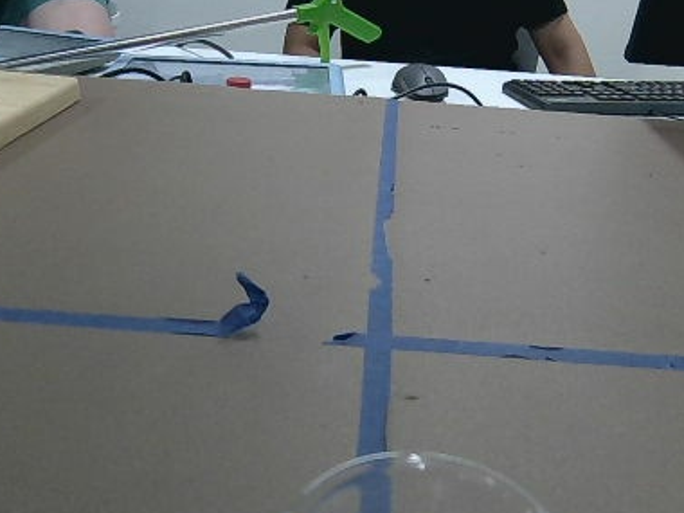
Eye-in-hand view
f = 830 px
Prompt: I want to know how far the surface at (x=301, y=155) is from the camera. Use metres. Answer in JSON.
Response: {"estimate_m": 0.537}

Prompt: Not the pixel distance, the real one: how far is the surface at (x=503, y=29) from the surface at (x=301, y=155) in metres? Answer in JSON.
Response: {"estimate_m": 1.192}

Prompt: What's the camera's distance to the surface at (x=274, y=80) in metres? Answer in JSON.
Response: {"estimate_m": 1.051}

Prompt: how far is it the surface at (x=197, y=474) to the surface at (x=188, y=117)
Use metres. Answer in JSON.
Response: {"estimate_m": 0.392}

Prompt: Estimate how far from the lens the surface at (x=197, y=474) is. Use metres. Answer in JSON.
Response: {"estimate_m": 0.251}

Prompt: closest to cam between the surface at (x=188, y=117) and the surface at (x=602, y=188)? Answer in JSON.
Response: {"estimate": "surface at (x=602, y=188)"}

